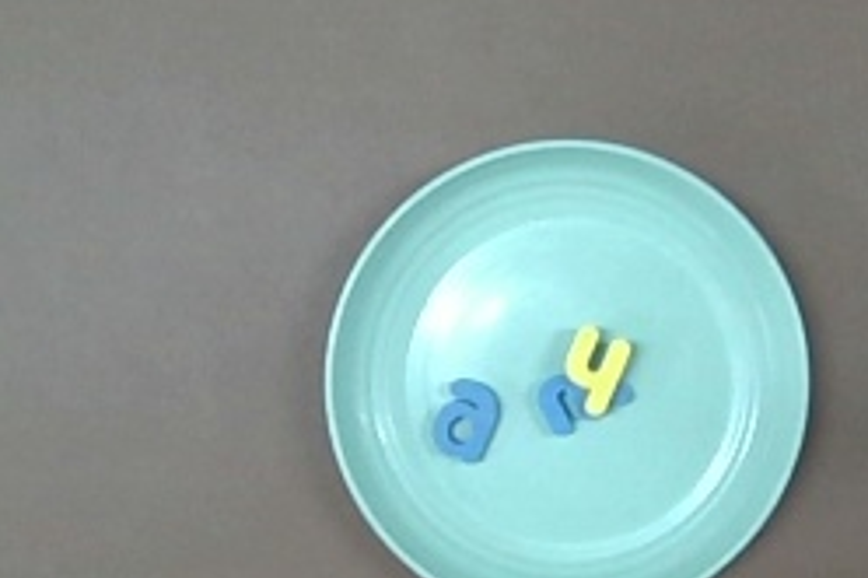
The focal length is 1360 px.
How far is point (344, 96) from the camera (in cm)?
57.1
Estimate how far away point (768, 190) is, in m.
0.574
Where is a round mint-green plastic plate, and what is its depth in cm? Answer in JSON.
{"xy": [603, 520], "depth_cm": 58.3}
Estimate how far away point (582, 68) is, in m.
0.569
